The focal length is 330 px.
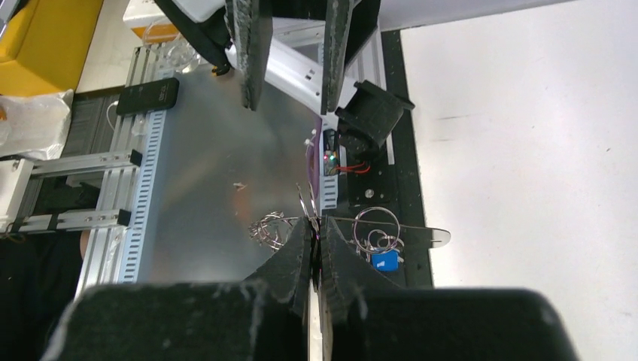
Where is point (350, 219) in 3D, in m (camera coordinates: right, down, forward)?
(0.050, 0.058, 0.517)

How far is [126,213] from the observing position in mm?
613

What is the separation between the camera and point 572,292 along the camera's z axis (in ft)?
1.40

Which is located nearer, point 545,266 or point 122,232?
point 545,266

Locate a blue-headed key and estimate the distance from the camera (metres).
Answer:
(386,260), 0.486 metres

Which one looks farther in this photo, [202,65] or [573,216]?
[202,65]

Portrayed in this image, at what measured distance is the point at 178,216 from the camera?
0.60m

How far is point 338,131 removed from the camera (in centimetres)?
47.2

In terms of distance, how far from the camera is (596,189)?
1.517 ft

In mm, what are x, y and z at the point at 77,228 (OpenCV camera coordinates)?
(-467, 87, 619)

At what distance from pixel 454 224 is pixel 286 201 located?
0.27 metres

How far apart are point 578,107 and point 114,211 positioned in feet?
2.68

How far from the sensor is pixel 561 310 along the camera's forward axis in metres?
0.42

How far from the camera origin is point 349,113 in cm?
43.7

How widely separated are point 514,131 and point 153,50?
78.7 centimetres

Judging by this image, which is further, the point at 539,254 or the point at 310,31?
the point at 310,31

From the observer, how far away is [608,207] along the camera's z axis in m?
0.45

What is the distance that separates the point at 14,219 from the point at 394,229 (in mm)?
740
